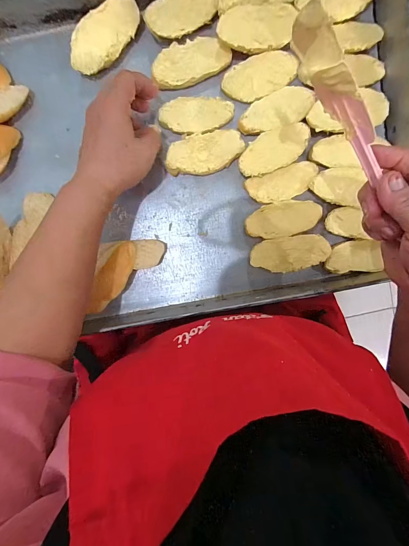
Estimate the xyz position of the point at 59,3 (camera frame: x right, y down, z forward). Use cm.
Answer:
(-15.7, -29.1, 31.2)

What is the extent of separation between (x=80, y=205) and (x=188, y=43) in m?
0.24

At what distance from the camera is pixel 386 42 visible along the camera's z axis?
1.070 feet

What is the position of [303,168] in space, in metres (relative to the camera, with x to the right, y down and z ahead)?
(0.119, -0.126, 0.347)

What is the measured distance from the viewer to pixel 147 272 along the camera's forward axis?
0.38 meters

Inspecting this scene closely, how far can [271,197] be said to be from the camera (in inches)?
13.99

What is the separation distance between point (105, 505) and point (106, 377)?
0.336 feet

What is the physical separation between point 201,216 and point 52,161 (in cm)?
20.0

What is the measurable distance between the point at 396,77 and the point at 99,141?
1.081 ft

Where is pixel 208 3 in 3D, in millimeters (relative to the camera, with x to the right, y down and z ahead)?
(5, -299, 321)

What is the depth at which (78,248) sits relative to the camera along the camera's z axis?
0.27 metres

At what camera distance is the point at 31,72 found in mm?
347

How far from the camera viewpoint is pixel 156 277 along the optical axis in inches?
14.88

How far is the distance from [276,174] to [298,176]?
0.03m

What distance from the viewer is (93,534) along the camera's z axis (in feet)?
0.42

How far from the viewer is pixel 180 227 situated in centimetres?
37.0

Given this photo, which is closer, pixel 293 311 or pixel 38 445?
pixel 38 445

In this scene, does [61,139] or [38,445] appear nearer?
[38,445]

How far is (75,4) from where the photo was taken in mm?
315

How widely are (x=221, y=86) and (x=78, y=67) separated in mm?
164

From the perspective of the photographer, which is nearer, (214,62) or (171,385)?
(171,385)
